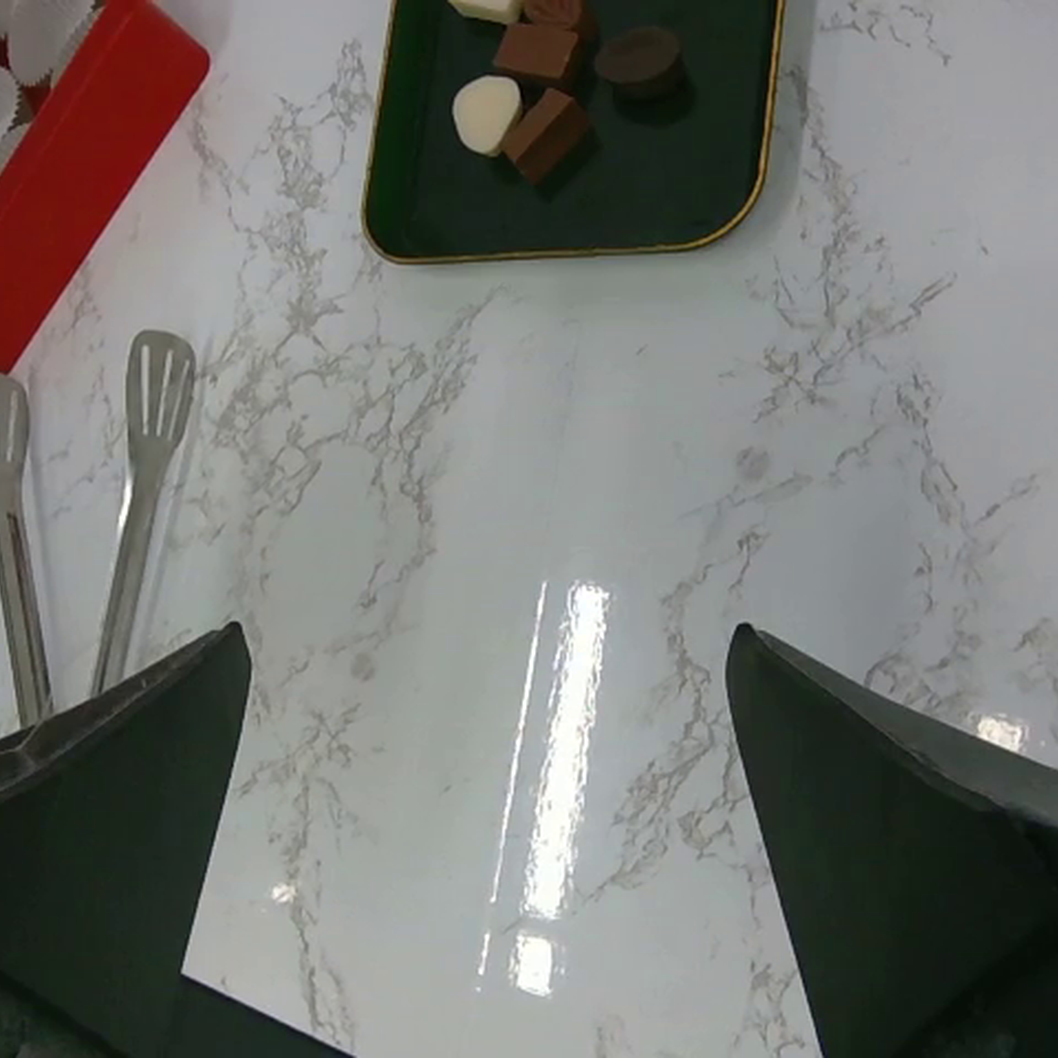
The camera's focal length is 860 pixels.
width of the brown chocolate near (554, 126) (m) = 0.024
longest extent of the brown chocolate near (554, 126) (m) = 0.035
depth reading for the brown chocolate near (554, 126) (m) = 0.363
